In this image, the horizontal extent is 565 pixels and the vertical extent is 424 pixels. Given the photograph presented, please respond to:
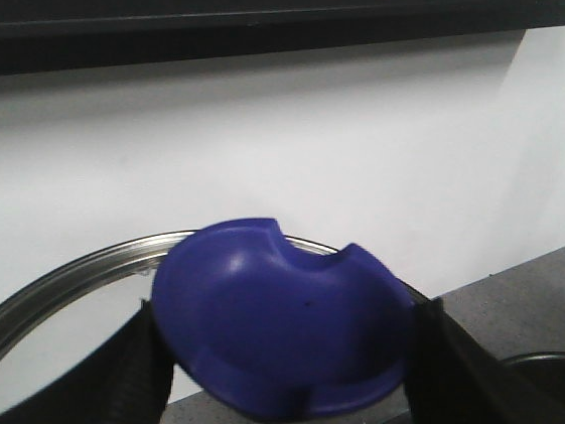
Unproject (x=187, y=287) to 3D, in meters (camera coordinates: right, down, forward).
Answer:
(-0.022, 0.018, 0.119)

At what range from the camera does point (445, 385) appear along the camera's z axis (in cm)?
9.1

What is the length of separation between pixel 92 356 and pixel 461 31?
32.5 centimetres

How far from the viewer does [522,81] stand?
474 mm

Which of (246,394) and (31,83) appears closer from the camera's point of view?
(246,394)

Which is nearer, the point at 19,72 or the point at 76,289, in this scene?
the point at 76,289

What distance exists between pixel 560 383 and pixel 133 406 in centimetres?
28.1

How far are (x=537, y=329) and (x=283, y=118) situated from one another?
363 millimetres

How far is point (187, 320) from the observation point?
0.11m

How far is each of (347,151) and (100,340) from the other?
240 mm

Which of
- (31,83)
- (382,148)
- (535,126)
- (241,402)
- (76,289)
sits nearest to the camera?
(241,402)

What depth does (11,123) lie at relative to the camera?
28.2cm

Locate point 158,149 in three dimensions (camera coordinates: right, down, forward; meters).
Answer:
(-0.082, -0.041, 0.330)

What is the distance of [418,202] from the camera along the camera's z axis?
479 mm

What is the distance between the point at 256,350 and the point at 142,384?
3.2cm

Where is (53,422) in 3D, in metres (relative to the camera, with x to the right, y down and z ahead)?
(-0.030, 0.027, 0.067)

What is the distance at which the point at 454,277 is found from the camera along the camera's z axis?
56.7cm

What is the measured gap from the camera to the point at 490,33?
43.1cm

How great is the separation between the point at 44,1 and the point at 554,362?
1.060ft

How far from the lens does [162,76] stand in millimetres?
311

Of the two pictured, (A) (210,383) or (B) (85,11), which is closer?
(A) (210,383)

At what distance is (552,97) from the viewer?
50.5 cm

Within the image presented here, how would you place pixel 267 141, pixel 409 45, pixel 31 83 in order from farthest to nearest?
pixel 409 45, pixel 267 141, pixel 31 83
